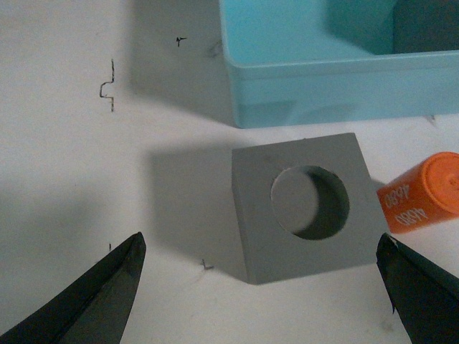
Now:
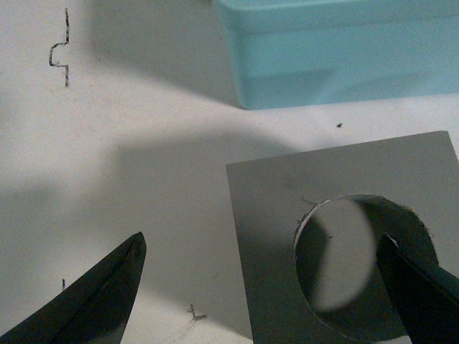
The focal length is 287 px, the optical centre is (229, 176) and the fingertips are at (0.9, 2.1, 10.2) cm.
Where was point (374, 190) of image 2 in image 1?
[314, 163]
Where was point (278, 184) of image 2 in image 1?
[261, 160]
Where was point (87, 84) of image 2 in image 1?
[127, 110]
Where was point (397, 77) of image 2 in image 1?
[336, 106]
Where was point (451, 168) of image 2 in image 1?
[356, 152]
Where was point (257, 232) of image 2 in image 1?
[249, 187]
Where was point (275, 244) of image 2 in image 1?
[260, 192]
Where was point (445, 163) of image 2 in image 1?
[353, 149]
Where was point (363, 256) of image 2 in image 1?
[311, 204]
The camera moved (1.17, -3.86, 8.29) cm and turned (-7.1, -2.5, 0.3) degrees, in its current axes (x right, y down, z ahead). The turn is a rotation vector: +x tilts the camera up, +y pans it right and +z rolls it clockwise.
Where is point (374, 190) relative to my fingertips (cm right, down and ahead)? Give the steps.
Match in image 1: (314, 163)
Lens distortion: small
Corrected for the turn = (314, 163) rotated by (7.1, 2.5, -0.3) degrees = (329, 126)
Shift in y = 126 - 190 = -64 px
Pixels from centre = 126 - 176 = -50 px
Depth = (focal length * move down - pixels from centre * move ahead) / shift = (287 * (-3.86) - (-50) * 8.29) / (-64) = (-1107.82 - (-414.5)) / (-64) = -693.32 / (-64) = 10.8 cm
Right of the camera = (x - centre x) * depth / focal length = (374 - 229) * 10.8 / 287 = 5.5 cm
Down from the camera = (y - centre y) * depth / focal length = (190 - 176) * 10.8 / 287 = 0.5 cm
From the fingertips = (right, down, depth) - fingertips = (5.5, 0.5, 10.8) - (0.9, 2.1, 10.2) = (4.6, -1.6, 0.6) cm
Between the fingers? maybe
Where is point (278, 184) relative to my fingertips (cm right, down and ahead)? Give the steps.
Match in image 1: (261, 160)
Lens distortion: small
Corrected for the turn = (261, 160) rotated by (7.1, 2.5, -0.3) degrees = (274, 123)
Shift in y = 123 - 184 = -61 px
Pixels from centre = 123 - 176 = -53 px
Depth = (focal length * move down - pixels from centre * move ahead) / shift = (287 * (-3.86) - (-53) * 8.29) / (-61) = (-1107.82 - (-439.37)) / (-61) = -668.45 / (-61) = 11.0 cm
Right of the camera = (x - centre x) * depth / focal length = (278 - 229) * 11.0 / 287 = 1.9 cm
Down from the camera = (y - centre y) * depth / focal length = (184 - 176) * 11.0 / 287 = 0.3 cm
From the fingertips = (right, down, depth) - fingertips = (1.9, 0.3, 11.0) - (0.9, 2.1, 10.2) = (1.0, -1.8, 0.8) cm
Between the fingers? no
